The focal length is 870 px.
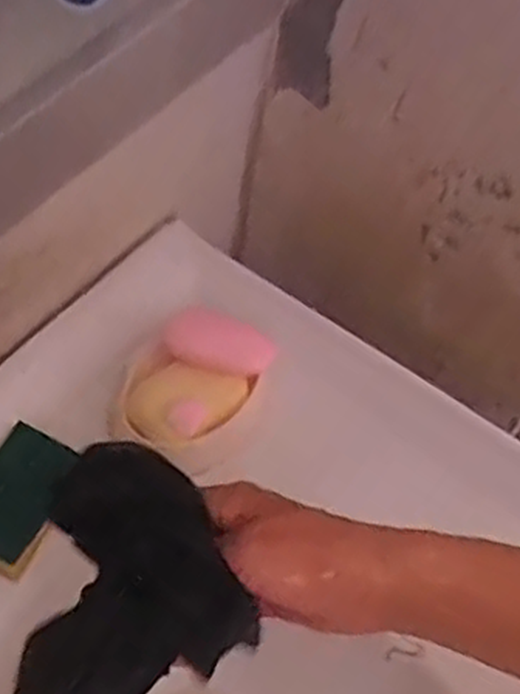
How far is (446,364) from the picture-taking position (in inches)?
29.94

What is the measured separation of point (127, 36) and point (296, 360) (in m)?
0.333

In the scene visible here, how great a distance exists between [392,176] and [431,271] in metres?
0.080

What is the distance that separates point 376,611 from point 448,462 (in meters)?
0.247

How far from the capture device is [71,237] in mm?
612

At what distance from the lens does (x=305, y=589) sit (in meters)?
0.396

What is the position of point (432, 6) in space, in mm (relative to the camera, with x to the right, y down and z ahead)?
(99, -199, 597)

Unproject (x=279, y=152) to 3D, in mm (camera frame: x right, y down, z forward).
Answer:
(11, -145, 726)

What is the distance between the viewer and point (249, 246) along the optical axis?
797 millimetres

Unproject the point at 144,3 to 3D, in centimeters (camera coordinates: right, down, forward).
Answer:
(-4.5, -12.3, 34.8)

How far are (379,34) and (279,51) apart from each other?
0.254 ft

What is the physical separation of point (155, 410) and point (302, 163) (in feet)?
0.792

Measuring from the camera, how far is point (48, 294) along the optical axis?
1.994 ft

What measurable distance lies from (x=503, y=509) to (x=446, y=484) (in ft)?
0.135

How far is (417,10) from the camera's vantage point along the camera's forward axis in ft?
1.979

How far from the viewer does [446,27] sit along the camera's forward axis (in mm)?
602

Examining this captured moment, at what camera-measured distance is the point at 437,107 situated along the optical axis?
25.25 inches

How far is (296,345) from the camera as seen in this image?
0.651 m
